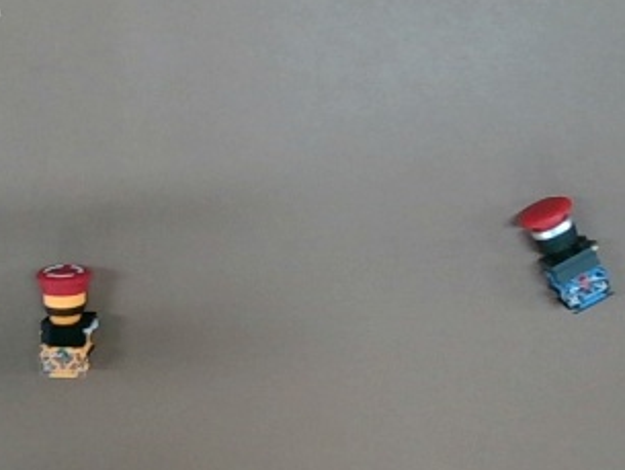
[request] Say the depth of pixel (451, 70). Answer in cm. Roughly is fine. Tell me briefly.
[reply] The camera sees pixel (451, 70) at a depth of 57 centimetres.
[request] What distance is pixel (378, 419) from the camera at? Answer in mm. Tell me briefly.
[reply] Pixel (378, 419) is at a depth of 605 millimetres.
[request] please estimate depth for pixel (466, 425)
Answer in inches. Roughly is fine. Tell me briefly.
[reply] Looking through the camera, pixel (466, 425) is about 24 inches away.
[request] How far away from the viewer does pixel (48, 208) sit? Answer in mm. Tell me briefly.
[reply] The camera is separated from pixel (48, 208) by 567 millimetres.
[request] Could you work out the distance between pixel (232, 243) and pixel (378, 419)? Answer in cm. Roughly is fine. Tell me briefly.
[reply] Pixel (232, 243) and pixel (378, 419) sit about 17 centimetres from each other.
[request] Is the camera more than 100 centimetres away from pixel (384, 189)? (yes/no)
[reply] no
